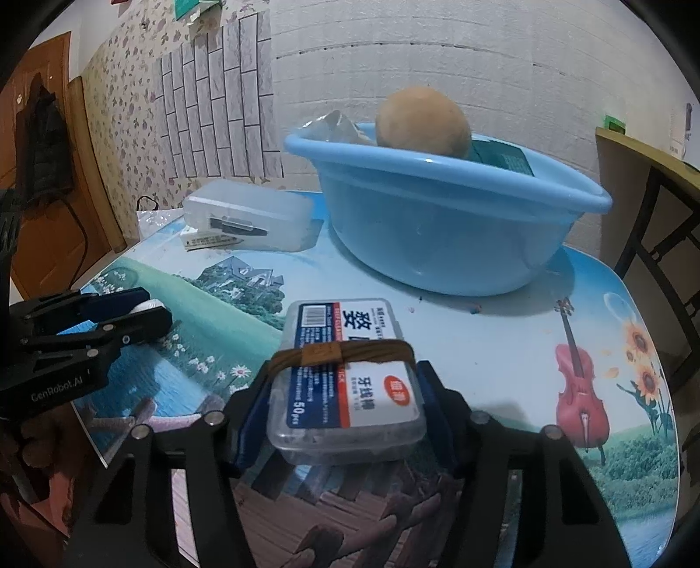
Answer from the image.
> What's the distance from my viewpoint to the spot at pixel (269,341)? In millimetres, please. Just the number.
148
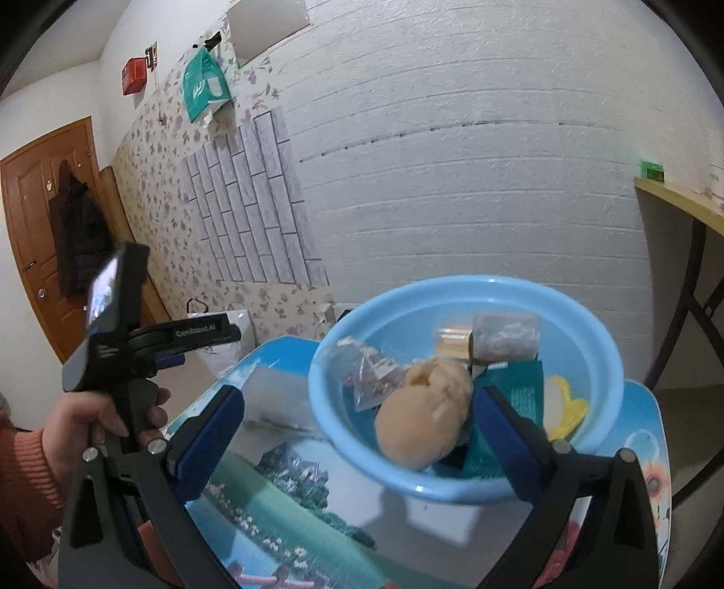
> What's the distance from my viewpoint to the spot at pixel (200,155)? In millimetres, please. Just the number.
834
